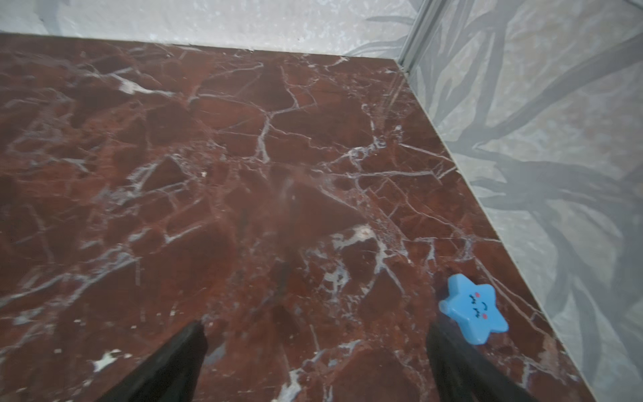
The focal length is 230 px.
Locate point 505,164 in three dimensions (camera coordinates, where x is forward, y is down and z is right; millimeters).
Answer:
(335, -51, 284)

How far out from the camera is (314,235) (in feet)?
0.796

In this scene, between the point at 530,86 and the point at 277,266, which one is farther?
the point at 530,86

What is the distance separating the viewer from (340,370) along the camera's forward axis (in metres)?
0.188

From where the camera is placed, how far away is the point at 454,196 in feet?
1.001

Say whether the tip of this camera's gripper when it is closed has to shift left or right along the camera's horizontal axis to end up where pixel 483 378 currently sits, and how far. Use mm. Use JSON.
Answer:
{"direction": "right", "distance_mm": 49}

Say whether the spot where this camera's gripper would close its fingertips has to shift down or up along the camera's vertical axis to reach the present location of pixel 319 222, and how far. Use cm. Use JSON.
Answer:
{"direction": "up", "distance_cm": 2.9}

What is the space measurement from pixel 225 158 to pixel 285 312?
0.177m

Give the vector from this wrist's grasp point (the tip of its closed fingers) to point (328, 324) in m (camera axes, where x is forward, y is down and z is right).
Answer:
(0.109, 0.053, 0.013)

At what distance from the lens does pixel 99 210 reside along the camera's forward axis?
0.217 m

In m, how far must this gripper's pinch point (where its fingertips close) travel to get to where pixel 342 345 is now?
0.125

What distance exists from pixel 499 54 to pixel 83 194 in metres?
0.552

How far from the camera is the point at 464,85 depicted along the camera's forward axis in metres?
0.392

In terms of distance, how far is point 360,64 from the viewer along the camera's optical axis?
0.429m

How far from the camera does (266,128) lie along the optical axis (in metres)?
0.308

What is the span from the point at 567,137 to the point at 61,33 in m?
0.721

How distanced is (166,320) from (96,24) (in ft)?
1.465

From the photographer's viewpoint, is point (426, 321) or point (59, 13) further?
point (59, 13)

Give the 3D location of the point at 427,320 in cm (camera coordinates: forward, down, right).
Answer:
(21.8, 10.8, 10.9)

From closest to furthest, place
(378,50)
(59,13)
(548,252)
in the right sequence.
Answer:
(548,252) < (59,13) < (378,50)

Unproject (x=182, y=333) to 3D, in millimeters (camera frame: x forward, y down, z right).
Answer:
(84, 46, -49)

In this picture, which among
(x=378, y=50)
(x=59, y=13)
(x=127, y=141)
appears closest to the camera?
(x=127, y=141)

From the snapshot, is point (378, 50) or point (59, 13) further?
point (378, 50)

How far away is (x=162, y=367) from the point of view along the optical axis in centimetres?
6.9

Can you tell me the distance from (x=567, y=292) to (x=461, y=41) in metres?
0.386

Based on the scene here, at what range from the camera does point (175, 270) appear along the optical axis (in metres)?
0.203

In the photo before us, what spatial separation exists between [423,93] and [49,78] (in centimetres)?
60.7
